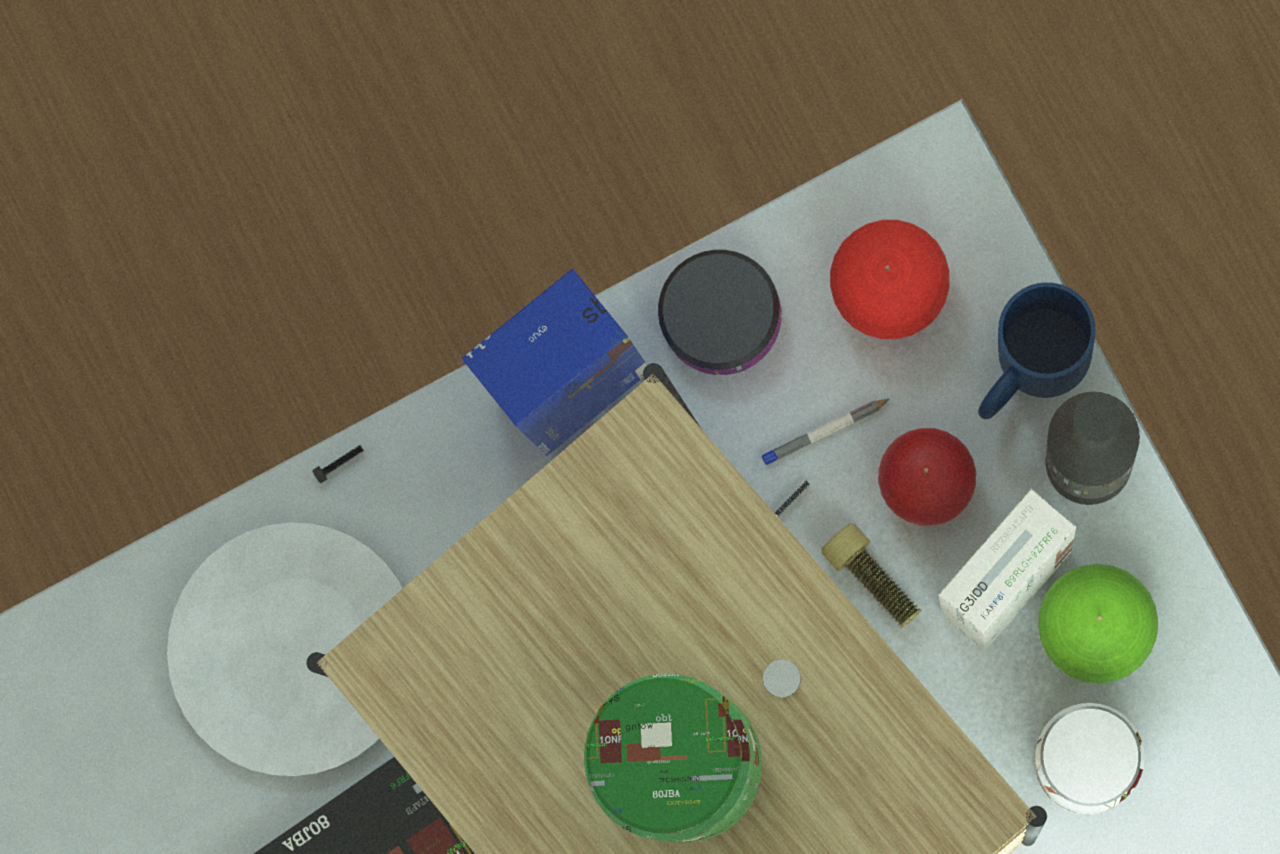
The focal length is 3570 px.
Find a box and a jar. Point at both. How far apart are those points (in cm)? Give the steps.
Box: pixel (557, 363), depth ≈ 235.7 cm
Jar: pixel (1089, 758), depth ≈ 232.3 cm
Offset across the image ≈ 43.2 cm
Depth offset = 235.7 − 232.3 = 3.4 cm
Straight-line distance = √(offset across the image² + depth offset²) = √(43.2² + 3.4²) = 43.3 cm
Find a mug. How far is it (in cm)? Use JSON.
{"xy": [1041, 345], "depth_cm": 248.6}
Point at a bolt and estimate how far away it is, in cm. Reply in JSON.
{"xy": [336, 464], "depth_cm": 252.2}
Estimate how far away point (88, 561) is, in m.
3.38
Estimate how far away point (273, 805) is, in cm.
250.3
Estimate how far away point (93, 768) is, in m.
2.52
